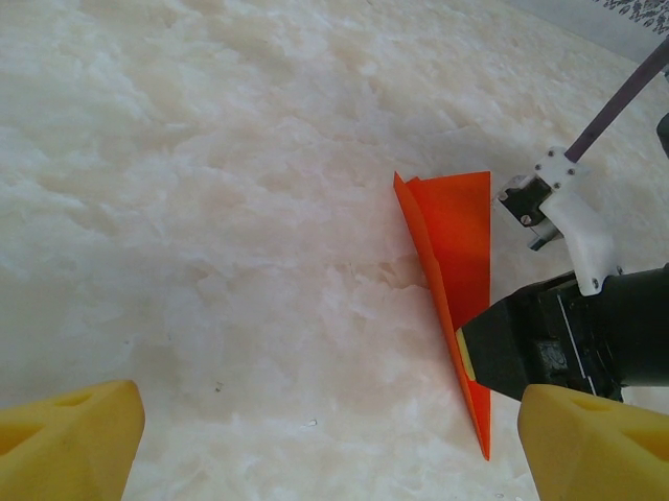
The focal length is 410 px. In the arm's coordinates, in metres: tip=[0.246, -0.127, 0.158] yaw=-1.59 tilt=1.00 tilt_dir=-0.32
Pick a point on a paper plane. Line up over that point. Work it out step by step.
Paper plane: at (455, 230)
Where the gripper would land: (211, 436)
Error right in the image ≈ 0.155 m
Error up in the image ≈ 0.146 m
Image right, in the arm's axes = (cos(yaw), sin(yaw)) = (cos(-1.59), sin(-1.59)) = (-0.019, -1.000)
Image up, in the arm's axes = (-sin(yaw), cos(yaw)) = (1.000, -0.019)
Move = error right · image right + error up · image up = 0.155 · (-0.019, -1.000) + 0.146 · (1.000, -0.019) = (0.143, -0.158) m
Goal = tip + move = (0.246, -0.127) + (0.143, -0.158) = (0.389, -0.285) m
Distance to move = √(0.143² + (-0.158)²) = 0.213 m
Already lined up (within 0.02 m)? 0.213 ≥ 0.02, so no
